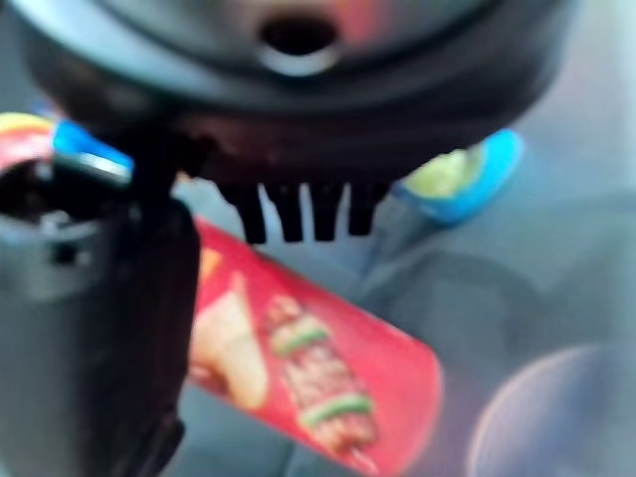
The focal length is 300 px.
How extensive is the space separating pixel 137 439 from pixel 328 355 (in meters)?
0.060

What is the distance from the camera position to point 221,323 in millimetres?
104

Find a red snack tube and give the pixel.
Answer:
(327, 378)

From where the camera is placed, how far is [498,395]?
99 mm

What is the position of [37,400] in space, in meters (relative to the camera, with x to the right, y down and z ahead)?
(-0.054, 0.029, 0.057)

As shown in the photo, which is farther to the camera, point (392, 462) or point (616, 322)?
point (392, 462)

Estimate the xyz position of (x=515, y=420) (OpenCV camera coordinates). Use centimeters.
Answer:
(6.0, 5.2, 9.1)

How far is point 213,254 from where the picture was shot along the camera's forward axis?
4.24 inches

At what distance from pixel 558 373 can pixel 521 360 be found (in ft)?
0.040

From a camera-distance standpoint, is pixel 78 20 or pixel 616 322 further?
pixel 616 322

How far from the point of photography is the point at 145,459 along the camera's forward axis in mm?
73

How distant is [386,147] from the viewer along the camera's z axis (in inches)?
2.40

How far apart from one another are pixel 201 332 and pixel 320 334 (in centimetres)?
4.2

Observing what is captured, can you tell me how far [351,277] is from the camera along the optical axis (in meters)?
0.279

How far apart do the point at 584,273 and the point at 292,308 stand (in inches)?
3.73

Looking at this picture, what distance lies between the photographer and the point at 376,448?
4.24 inches

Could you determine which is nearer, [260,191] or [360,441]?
[360,441]

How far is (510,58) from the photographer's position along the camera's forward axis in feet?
0.160
